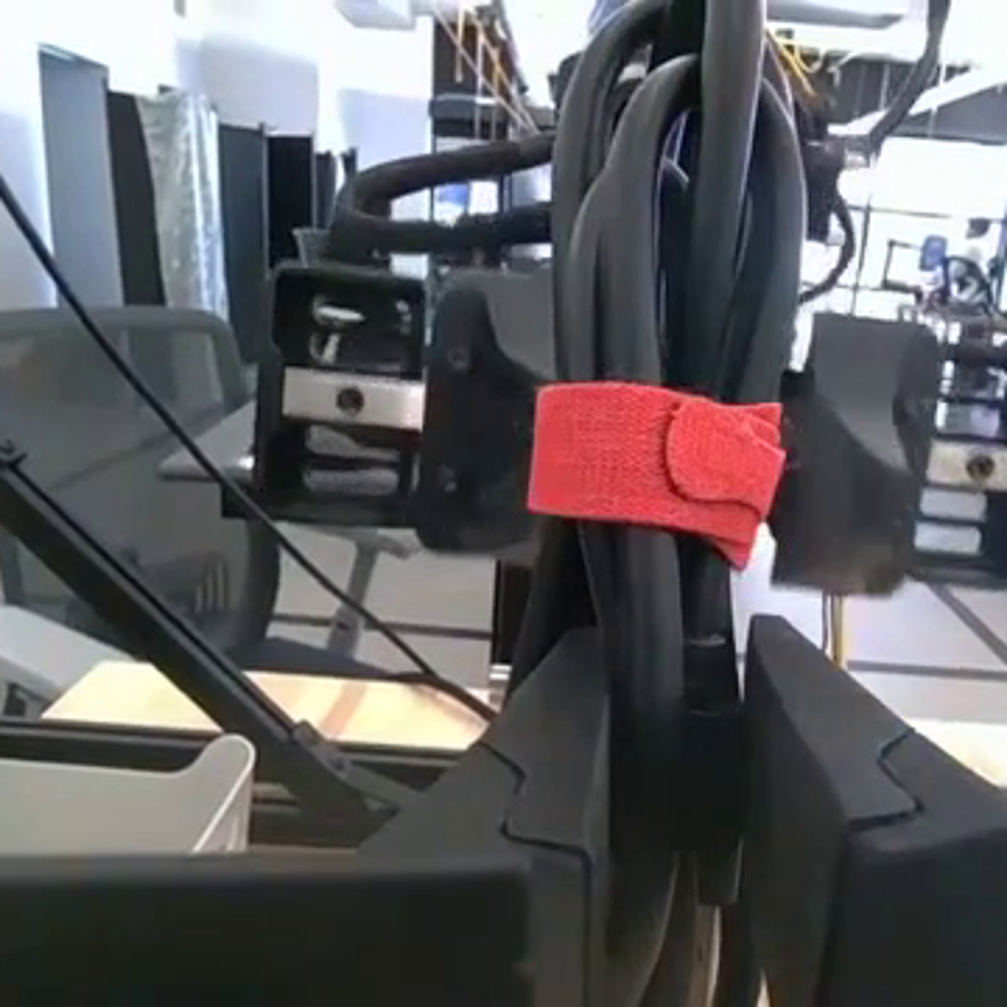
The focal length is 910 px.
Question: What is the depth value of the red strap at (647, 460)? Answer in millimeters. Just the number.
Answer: 89

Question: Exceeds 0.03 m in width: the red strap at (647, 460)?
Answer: No

